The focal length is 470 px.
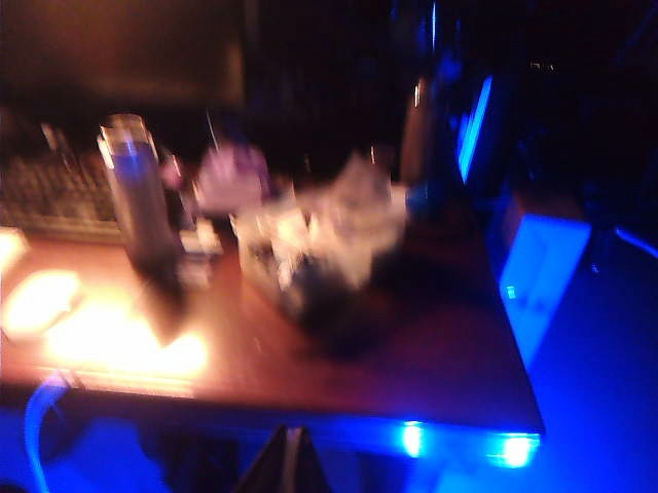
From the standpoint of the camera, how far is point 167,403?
0.519 meters

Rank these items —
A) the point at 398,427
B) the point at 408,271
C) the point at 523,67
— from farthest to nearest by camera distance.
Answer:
the point at 523,67, the point at 408,271, the point at 398,427

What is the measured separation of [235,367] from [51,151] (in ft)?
2.055

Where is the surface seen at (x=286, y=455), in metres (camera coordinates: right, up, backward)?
(-0.009, -0.038, -0.086)

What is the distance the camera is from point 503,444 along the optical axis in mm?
509

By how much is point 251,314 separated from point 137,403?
0.171 m

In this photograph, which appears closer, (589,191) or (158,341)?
(158,341)

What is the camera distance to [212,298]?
648 mm

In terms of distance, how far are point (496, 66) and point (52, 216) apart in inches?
40.42

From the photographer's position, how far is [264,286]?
64.3cm

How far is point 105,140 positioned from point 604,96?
6.175ft

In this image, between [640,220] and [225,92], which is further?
[640,220]

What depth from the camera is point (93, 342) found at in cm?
57.1

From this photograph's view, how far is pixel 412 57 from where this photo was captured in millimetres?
1197

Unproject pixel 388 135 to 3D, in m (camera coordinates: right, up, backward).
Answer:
(0.125, 0.279, -1.155)

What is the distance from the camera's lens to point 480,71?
1132mm

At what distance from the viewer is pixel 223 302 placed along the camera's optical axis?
643 mm

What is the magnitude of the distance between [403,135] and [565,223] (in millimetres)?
331

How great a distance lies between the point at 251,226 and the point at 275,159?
37.1cm

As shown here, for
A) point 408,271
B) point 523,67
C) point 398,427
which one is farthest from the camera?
point 523,67

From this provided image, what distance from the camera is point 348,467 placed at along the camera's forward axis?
1.087m

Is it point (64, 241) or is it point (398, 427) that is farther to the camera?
point (64, 241)

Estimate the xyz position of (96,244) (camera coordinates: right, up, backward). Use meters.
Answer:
(-0.375, 0.004, -0.729)
